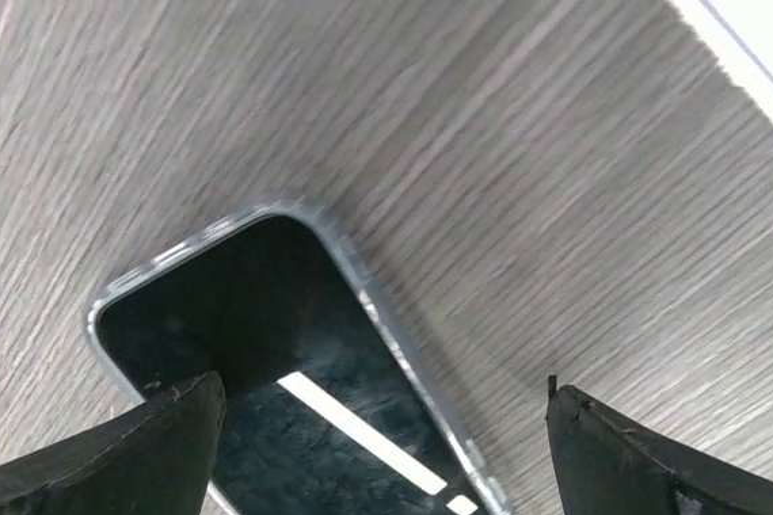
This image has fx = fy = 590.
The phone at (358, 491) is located 3.8 centimetres from the end effector's fingertips.
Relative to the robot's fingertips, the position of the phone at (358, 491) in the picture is lower.
